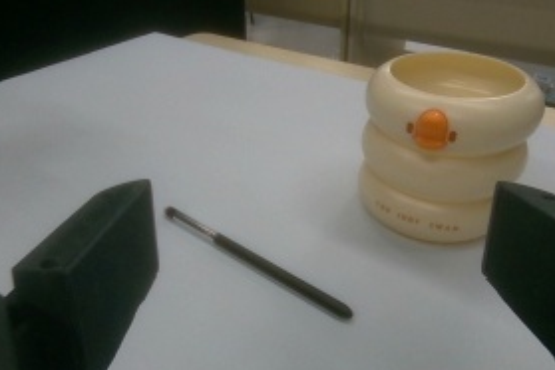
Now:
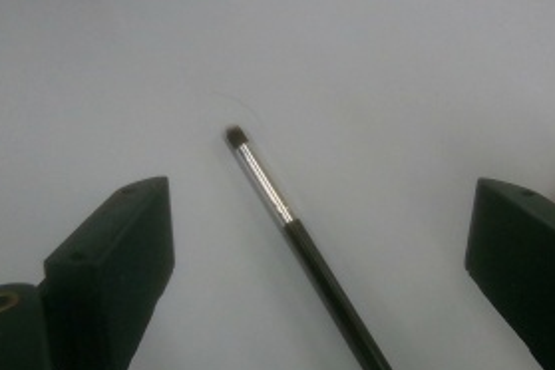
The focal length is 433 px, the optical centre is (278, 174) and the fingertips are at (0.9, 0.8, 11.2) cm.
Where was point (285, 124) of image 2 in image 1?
[199, 200]
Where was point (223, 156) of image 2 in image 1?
[166, 224]
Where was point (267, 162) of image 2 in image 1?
[193, 218]
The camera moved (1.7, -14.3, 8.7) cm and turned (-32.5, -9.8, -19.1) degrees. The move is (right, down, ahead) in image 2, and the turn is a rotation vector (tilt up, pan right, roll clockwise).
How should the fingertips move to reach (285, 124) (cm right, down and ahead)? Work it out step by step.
Match in image 1: (199, 200)
Lens distortion: small
Without the rotation = (199, 200) rotated by (32.5, 9.8, 19.1) degrees = (309, -80)
Parallax in y = -80 − 124 = -204 px
Pixels from centre = -80 − 174 = -254 px
Depth = (focal length × move down − pixels from centre × move ahead) ÷ parallax = (433 × (-14.3) − (-254) × 8.7) ÷ (-204) = (-6191.9 − (-2209.8)) ÷ (-204) = -3982.1 ÷ (-204) = 19.5 cm
Right of the camera = (x − centre x) × depth ÷ focal length = (285 − 278) × 19.5 ÷ 433 = 0.3 cm
Down from the camera = (y − centre y) × depth ÷ focal length = (124 − 174) × 19.5 ÷ 433 = -2.3 cm
Offset = (right, down, depth) − fingertips = (0.3, -2.3, 19.5) − (0.9, 0.8, 11.2) = (-0.6, -3.1, 8.3) cm
Between the fingers? no
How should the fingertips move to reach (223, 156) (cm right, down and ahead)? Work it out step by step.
Match in image 1: (166, 224)
Lens distortion: small
Without the rotation = (166, 224) rotated by (32.5, 9.8, 19.1) degrees = (267, -62)
Parallax in y = -62 − 156 = -218 px
Pixels from centre = -62 − 174 = -236 px
Depth = (focal length × move down − pixels from centre × move ahead) ÷ parallax = (433 × (-14.3) − (-236) × 8.7) ÷ (-218) = (-6191.9 − (-2053.2)) ÷ (-218) = -4138.7 ÷ (-218) = 19.0 cm
Right of the camera = (x − centre x) × depth ÷ focal length = (223 − 278) × 19.0 ÷ 433 = -2.4 cm
Down from the camera = (y − centre y) × depth ÷ focal length = (156 − 174) × 19.0 ÷ 433 = -0.8 cm
Offset = (right, down, depth) − fingertips = (-2.4, -0.8, 19.0) − (0.9, 0.8, 11.2) = (-3.3, -1.6, 7.8) cm
Between the fingers? no
